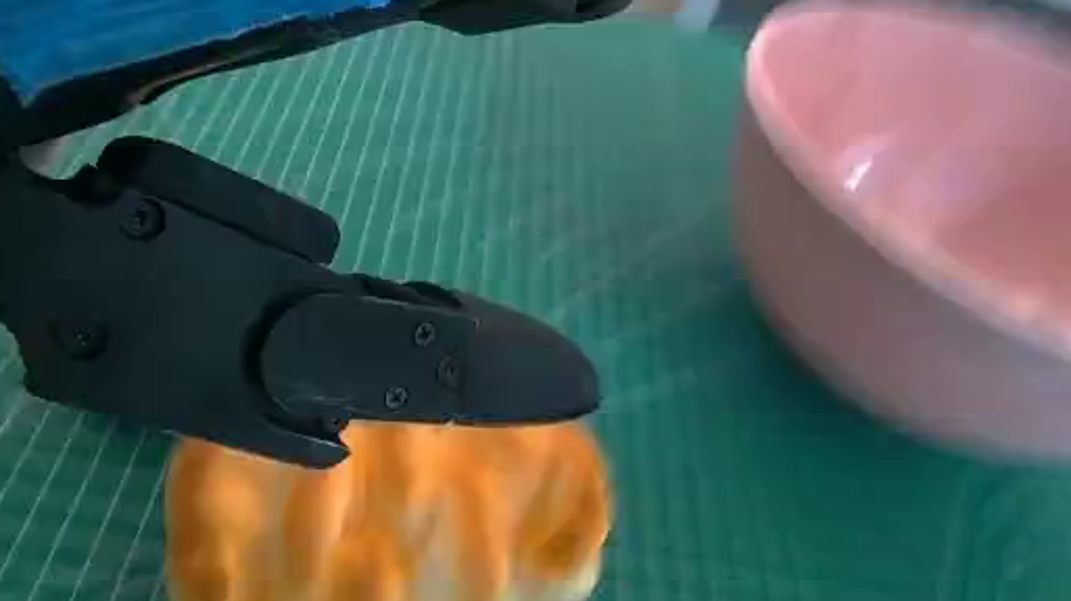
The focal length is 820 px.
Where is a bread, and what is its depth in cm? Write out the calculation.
Location: (393, 549)
Edge pixels: (165, 574), (608, 531)
Size in the image = sqrt((608 - 165)**2 + (574 - 531)**2) = 445 px
Real size ~ 10.2 cm
Distance from the camera = focal length * real size / size in the image = 820 * 10.2 / 445 = 18.8 cm
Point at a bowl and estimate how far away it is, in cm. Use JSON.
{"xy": [955, 236], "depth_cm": 35.5}
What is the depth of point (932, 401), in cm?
24.3
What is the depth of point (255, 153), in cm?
33.8
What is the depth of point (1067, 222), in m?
0.331
